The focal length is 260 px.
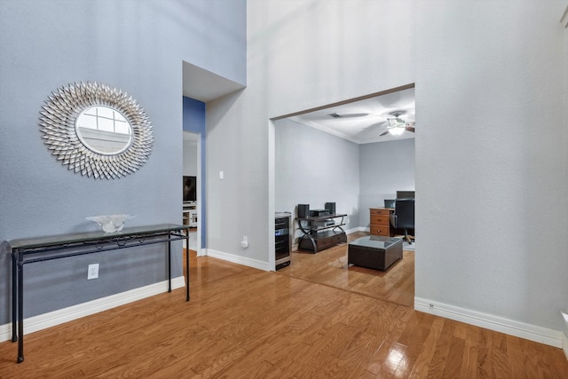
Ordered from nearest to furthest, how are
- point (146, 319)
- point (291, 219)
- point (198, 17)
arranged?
1. point (146, 319)
2. point (198, 17)
3. point (291, 219)

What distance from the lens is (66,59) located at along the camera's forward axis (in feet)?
7.09

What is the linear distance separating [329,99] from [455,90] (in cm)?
117

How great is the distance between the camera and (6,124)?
190cm

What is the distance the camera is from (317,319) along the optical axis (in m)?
2.13

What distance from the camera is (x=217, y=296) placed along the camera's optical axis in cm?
261

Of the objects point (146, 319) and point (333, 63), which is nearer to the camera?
point (146, 319)

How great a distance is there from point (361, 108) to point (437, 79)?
2.38m

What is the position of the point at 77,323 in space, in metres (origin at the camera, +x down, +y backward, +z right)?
(1.08, -2.10, -1.66)

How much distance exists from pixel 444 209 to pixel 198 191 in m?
3.35

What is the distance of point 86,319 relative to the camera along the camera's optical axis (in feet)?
7.10

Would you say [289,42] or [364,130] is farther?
[364,130]

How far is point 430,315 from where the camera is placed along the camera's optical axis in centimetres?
220

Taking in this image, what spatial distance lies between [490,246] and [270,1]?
366 cm

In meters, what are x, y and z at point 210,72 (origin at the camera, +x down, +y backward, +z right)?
(-1.45, -3.23, -0.90)

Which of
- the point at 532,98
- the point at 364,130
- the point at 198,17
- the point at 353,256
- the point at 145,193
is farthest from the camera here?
the point at 364,130

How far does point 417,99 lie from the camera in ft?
7.58

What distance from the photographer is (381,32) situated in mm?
2500

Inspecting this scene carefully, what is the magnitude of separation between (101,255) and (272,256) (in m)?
1.88

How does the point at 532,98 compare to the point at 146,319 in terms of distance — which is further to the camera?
the point at 146,319

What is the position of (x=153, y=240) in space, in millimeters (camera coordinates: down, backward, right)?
(521, -2650, -1326)

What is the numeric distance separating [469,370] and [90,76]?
3.52m

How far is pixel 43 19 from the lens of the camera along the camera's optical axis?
2057mm
